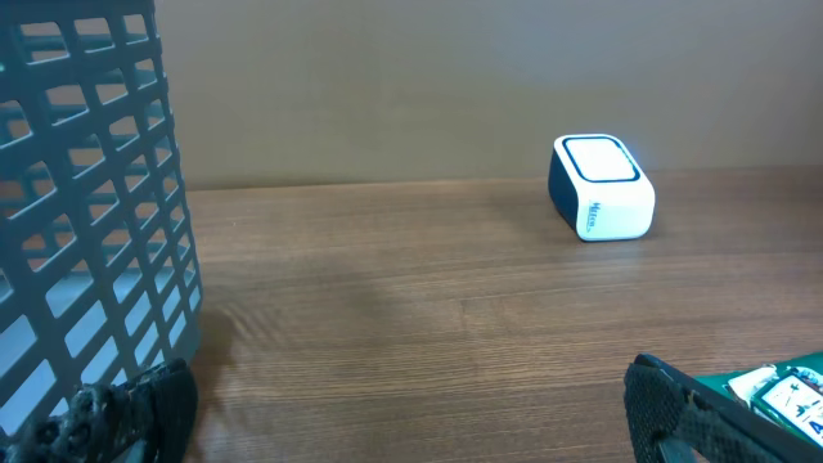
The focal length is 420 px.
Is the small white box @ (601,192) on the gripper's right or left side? That's right.
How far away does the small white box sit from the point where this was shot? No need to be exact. Approximately 448 mm.
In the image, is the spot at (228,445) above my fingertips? No.
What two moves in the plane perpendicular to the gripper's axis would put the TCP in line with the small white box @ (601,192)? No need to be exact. Go 201 mm right and 86 mm down.
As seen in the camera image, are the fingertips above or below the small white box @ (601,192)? In the camera image, the fingertips are below the small white box @ (601,192).
